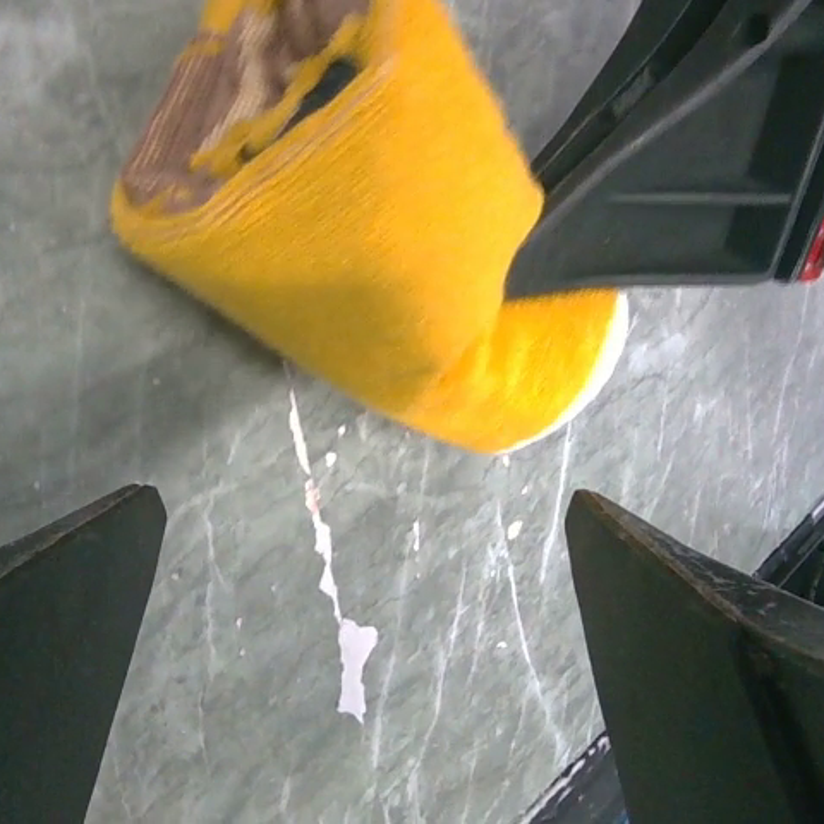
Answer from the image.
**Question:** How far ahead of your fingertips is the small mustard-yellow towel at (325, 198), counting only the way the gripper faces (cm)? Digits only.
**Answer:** 2.7

